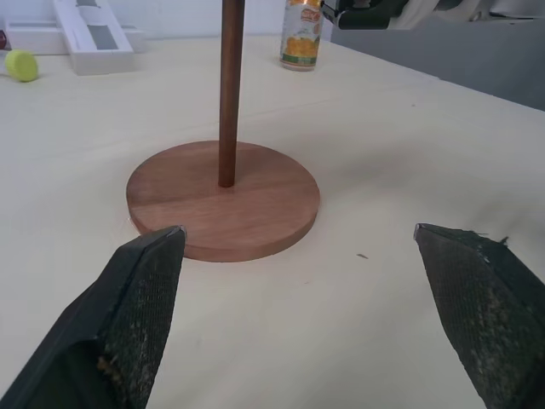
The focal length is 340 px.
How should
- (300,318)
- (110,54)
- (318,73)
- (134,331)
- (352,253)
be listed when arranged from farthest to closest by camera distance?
(318,73) → (110,54) → (352,253) → (300,318) → (134,331)

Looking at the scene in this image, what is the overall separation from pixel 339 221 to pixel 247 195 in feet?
0.228

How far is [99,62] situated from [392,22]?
385 millimetres

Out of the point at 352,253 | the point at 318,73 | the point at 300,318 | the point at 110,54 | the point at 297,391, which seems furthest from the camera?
the point at 318,73

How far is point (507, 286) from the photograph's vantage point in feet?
0.208

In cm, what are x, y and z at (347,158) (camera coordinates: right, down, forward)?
(7.4, -4.6, 32.9)

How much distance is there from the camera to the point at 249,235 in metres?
0.209

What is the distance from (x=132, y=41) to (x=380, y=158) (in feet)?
1.470

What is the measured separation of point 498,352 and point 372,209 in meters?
0.202

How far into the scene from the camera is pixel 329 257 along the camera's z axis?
214mm

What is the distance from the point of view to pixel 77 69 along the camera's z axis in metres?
0.431

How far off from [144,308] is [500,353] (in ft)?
0.237

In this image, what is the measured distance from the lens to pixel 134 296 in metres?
0.066

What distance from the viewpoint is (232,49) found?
0.618 ft

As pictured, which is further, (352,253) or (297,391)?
(352,253)

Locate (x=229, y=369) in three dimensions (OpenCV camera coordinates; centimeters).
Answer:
(-1.8, 7.1, 14.6)

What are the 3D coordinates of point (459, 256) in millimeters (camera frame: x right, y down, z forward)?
(44, 12, 77)

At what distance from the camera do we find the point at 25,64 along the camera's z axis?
39.4cm

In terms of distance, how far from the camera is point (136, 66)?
49.1 cm

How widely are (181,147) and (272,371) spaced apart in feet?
0.660

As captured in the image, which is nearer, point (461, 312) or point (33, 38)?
point (461, 312)

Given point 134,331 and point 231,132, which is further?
point 231,132

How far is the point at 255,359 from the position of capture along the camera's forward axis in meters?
0.152
